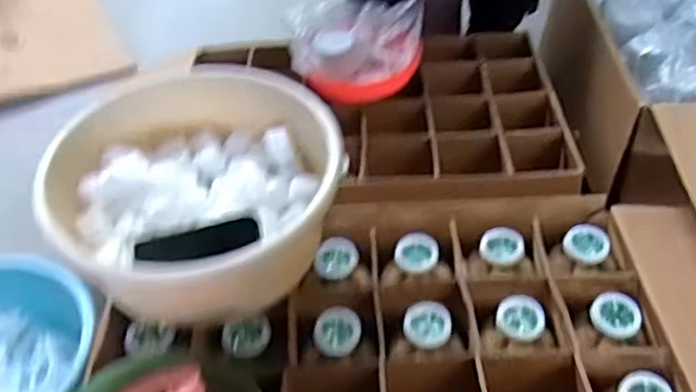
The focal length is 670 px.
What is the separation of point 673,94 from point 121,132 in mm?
813

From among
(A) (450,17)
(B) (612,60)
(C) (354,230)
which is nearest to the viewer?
(C) (354,230)

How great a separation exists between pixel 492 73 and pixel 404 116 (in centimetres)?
18.0

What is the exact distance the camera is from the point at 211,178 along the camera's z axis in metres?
0.90

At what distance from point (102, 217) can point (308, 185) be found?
0.844ft

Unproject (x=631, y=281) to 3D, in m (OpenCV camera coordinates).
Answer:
(0.359, 0.108, 0.838)

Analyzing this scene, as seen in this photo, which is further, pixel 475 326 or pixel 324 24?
pixel 324 24

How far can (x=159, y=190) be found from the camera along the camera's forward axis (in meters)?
0.86

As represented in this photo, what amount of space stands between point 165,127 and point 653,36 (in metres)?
0.80

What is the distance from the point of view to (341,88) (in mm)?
1179

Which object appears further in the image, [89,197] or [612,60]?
[612,60]

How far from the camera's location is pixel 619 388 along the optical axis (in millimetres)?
720

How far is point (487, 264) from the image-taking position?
2.868ft

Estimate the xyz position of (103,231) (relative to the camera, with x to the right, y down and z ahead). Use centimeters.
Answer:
(-29.9, 4.4, 82.1)

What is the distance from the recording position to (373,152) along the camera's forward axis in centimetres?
105.7

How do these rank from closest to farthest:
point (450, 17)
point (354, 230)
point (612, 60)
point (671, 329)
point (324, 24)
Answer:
point (671, 329) → point (354, 230) → point (612, 60) → point (324, 24) → point (450, 17)

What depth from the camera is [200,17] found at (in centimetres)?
232.4

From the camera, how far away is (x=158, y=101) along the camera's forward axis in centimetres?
90.4

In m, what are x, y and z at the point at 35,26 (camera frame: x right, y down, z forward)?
(-0.782, -0.422, 1.694)

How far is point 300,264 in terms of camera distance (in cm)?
81.2

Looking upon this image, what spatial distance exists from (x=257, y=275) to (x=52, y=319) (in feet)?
1.39

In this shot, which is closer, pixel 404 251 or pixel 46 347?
pixel 404 251

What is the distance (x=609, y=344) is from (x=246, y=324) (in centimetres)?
43.6
